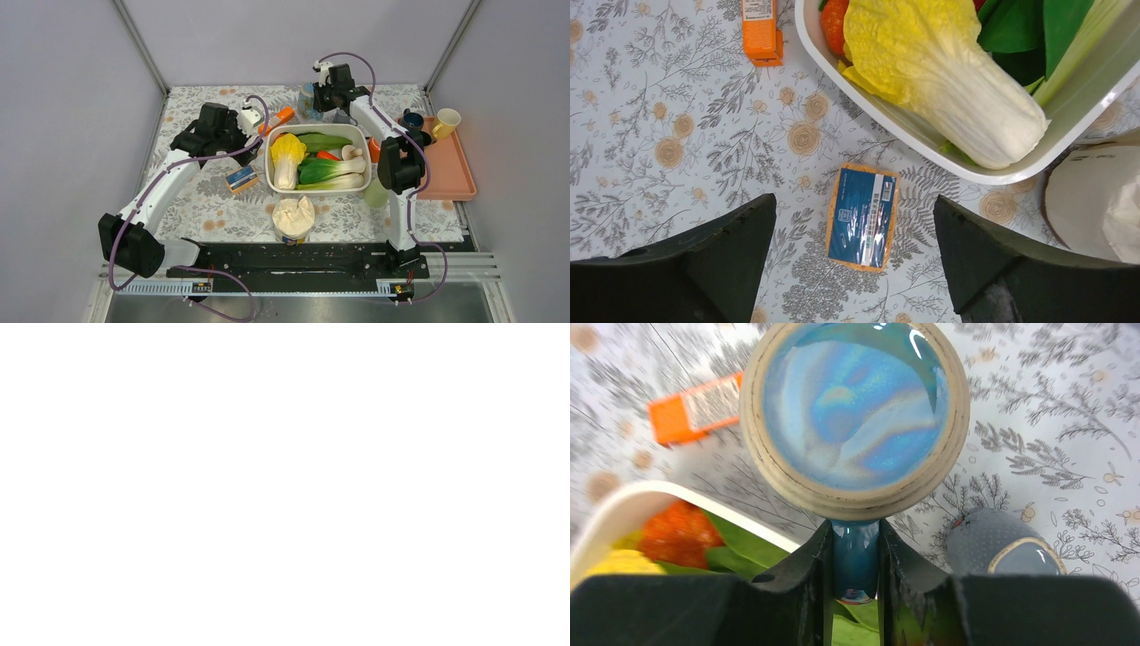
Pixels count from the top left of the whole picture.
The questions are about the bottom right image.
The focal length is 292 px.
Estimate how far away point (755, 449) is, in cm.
9.8
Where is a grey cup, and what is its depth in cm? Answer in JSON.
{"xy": [980, 539], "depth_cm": 20.1}
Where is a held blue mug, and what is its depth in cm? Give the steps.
Pixel: (853, 411)
Opposite edges: (755, 463), (953, 463)
Apparent span = 953 - 755 = 198 px
Real span ≈ 6.7 cm
Depth = focal length * real span / apparent span = 292 * 6.7 / 198 = 9.9 cm
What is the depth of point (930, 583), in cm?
6.7
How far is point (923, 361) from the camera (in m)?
0.100
